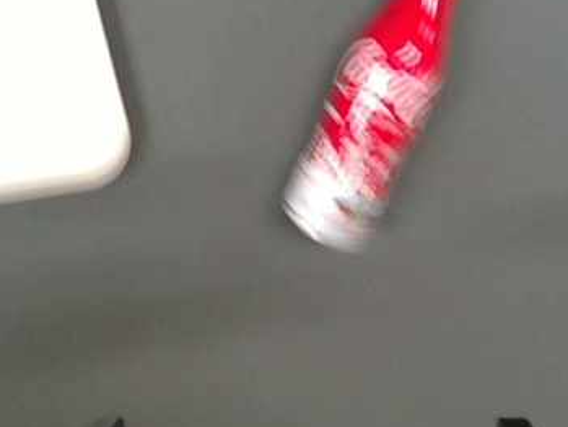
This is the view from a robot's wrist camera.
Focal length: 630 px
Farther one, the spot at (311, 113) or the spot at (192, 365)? spot at (192, 365)
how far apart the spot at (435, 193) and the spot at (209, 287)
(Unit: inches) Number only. 6.5
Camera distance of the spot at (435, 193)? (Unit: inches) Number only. 16.0
